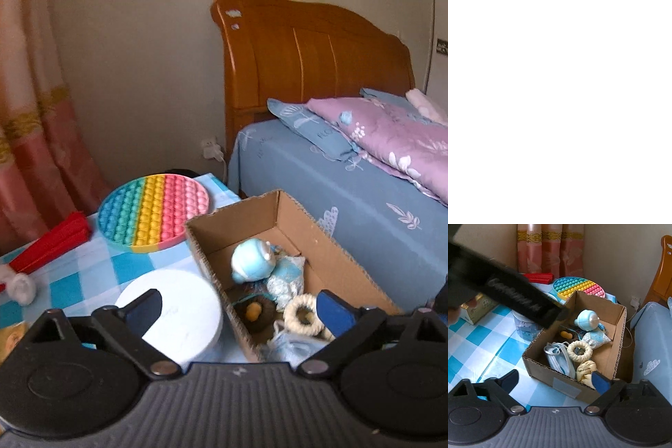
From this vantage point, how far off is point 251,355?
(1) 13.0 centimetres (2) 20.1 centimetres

2

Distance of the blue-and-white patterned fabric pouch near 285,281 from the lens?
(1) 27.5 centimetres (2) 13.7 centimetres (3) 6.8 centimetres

1

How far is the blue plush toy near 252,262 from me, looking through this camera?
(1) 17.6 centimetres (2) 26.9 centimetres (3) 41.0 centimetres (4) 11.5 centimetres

2

